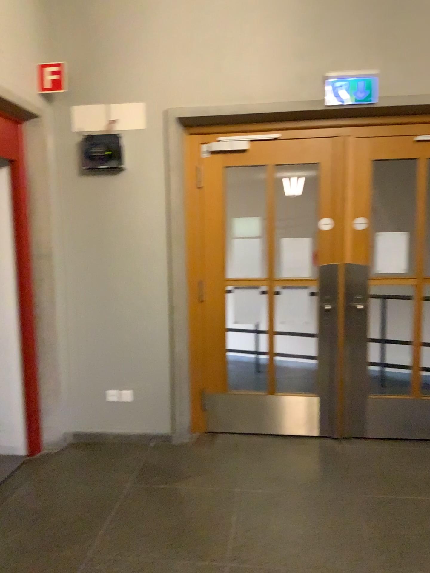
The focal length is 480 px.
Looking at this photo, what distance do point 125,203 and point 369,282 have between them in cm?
190

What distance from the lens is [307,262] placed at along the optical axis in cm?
357

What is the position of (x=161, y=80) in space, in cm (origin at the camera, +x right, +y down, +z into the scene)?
(-38, -143, 340)

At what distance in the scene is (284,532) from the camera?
2480 mm

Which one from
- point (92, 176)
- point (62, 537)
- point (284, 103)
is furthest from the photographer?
point (92, 176)

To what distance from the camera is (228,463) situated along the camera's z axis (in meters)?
3.25

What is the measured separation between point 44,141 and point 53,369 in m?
1.68

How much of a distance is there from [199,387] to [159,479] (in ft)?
2.79

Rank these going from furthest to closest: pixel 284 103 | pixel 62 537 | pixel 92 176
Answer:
pixel 92 176 > pixel 284 103 > pixel 62 537

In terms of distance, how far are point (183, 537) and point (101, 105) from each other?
2875 millimetres

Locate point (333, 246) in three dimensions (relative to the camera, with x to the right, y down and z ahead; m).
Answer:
(0.88, -0.25, 3.51)

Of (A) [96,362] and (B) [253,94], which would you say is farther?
(A) [96,362]

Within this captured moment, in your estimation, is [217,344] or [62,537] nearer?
[62,537]

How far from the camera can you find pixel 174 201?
3.52 meters

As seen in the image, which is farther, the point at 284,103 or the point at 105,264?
the point at 105,264

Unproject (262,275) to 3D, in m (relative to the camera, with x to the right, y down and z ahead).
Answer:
(0.37, -0.04, 3.65)

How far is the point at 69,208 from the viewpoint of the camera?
3.57 metres

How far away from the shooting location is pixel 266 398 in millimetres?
3676

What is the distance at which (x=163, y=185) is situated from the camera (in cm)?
346

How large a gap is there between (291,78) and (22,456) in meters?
3.29

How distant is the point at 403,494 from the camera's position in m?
2.82

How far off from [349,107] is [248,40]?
2.76 ft

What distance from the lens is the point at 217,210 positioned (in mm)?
3594
